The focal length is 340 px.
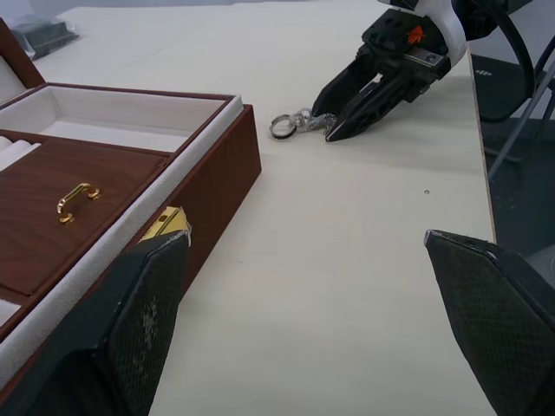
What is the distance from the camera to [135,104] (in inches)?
8.91

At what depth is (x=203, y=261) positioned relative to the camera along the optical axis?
182 mm

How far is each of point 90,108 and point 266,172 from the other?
5.34 inches

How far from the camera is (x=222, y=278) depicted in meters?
0.176

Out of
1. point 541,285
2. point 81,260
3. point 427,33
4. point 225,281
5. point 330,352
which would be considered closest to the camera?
point 541,285

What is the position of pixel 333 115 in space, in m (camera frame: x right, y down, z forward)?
(0.045, -0.075, 0.279)

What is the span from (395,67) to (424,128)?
5.4 centimetres

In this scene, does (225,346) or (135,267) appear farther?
(225,346)

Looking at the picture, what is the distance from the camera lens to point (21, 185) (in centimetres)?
15.0

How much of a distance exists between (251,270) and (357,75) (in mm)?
187

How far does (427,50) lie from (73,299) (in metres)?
0.254

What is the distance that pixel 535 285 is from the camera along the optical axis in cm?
6.4

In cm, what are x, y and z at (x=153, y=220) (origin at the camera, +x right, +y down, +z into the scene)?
(-5.0, 0.5, 13.6)

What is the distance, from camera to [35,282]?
10.7 centimetres

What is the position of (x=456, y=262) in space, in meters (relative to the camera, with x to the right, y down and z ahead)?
(0.044, 0.014, 0.084)

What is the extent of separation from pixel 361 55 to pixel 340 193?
123mm

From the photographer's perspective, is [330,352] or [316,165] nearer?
[330,352]

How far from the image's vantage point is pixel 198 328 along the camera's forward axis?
0.513ft

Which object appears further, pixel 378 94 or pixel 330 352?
pixel 378 94

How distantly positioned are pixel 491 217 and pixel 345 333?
11.4cm

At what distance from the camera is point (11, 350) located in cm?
9.1

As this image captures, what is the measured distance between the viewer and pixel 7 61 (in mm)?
251

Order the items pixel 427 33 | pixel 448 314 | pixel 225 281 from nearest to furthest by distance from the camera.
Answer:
1. pixel 448 314
2. pixel 225 281
3. pixel 427 33
